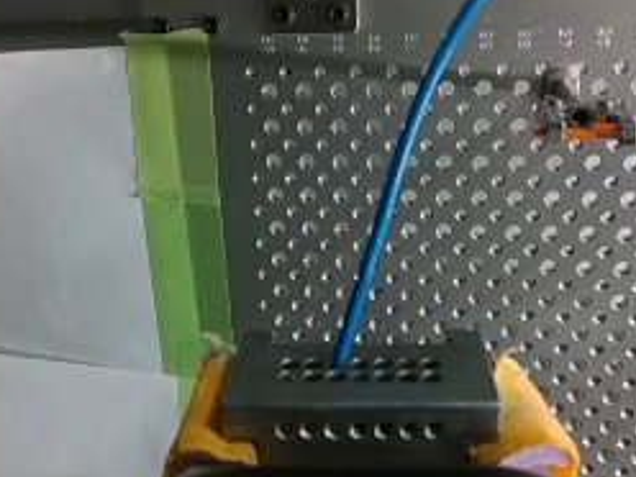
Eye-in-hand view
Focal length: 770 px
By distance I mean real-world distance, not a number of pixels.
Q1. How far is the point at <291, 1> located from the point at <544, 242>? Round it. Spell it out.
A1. nineteen centimetres

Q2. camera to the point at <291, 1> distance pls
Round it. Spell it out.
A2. forty-three centimetres

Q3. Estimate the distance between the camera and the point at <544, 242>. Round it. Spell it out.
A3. forty-four centimetres

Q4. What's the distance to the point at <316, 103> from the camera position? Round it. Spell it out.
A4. forty-four centimetres

